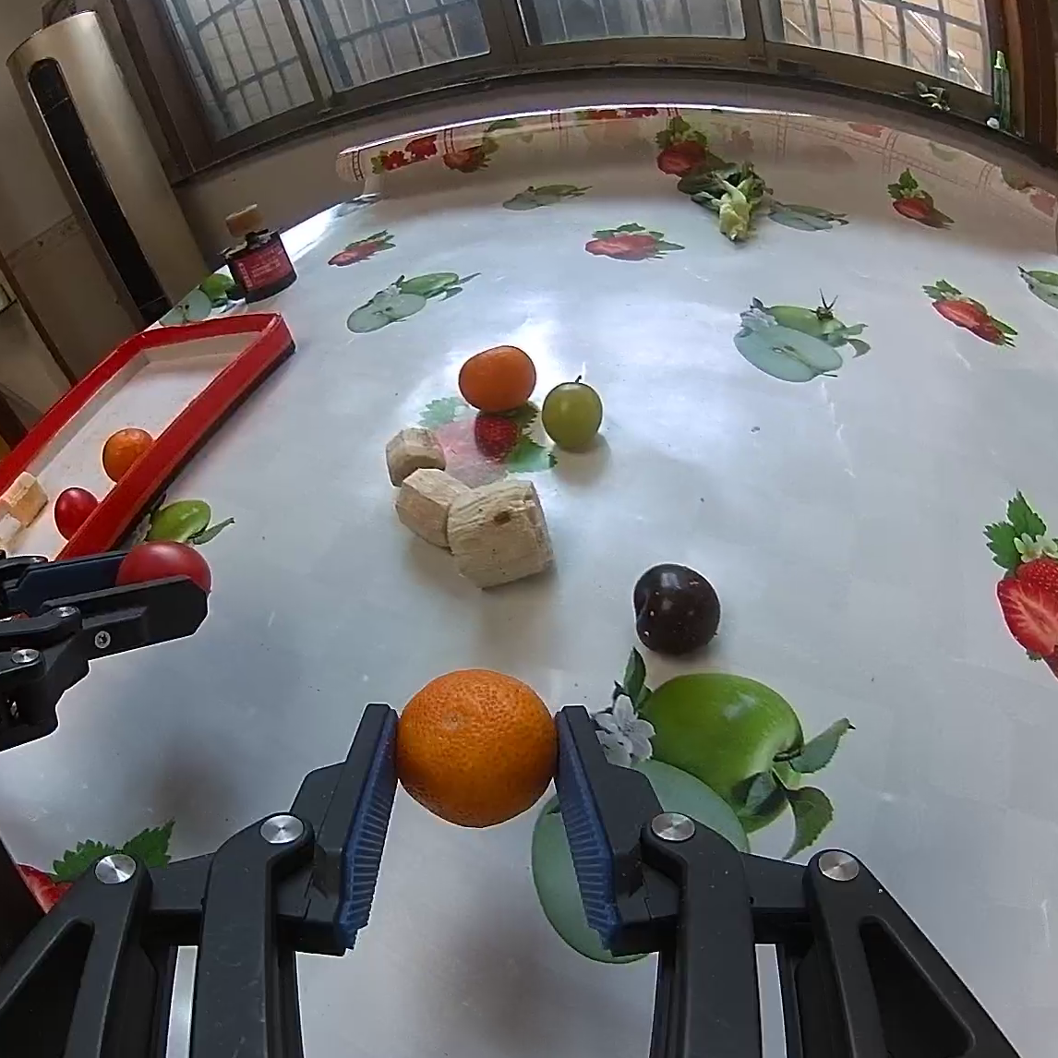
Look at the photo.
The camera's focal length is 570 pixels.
will need to grip the green grape-like fruit near column 572, row 407, how wide is it
Use cm. Just the number.
Answer: 2.5
What is the distance between the small red fruit near column 151, row 561 and the red-rimmed tray near column 172, row 382, measured point to point (cm)? Just the number.
Answer: 29.5
need distance the green grape-like fruit near column 572, row 407 to the tangerine near column 474, row 740
Use cm. Just the number.
Answer: 15.8
